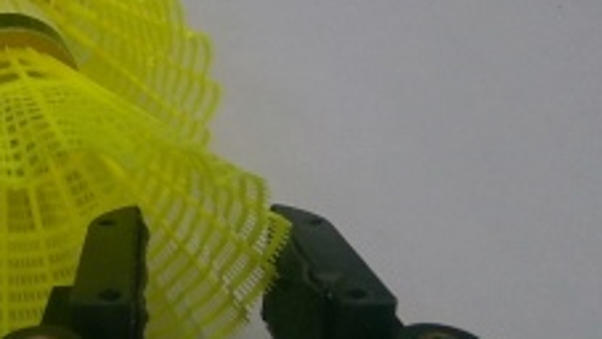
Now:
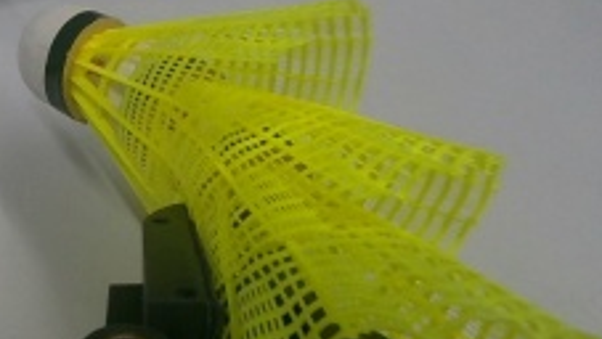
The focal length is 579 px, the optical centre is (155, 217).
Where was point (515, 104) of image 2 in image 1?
[459, 2]
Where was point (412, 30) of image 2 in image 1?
out of view
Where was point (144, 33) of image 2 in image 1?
out of view
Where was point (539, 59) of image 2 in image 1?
out of view
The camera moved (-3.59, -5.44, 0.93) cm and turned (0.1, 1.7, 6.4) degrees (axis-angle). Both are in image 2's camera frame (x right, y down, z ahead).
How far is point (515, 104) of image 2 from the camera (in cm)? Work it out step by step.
In image 1: (459, 2)
Lens distortion: small
Without the rotation = (459, 2) rotated by (-0.1, -1.7, -6.4) degrees = (412, -25)
Parallax in y = -25 - 104 = -129 px
Pixels from centre = -25 - 217 = -242 px
Depth = (focal length * move down - pixels from centre * move ahead) / parallax = (579 * (-5.44) - (-242) * 0.93) / (-129) = (-3149.76 - (-225.06)) / (-129) = -2924.7 / (-129) = 22.7 cm
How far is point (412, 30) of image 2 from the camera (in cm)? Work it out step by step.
In image 1: out of view, so can't triangulate
Estimated depth: about 24.2 cm
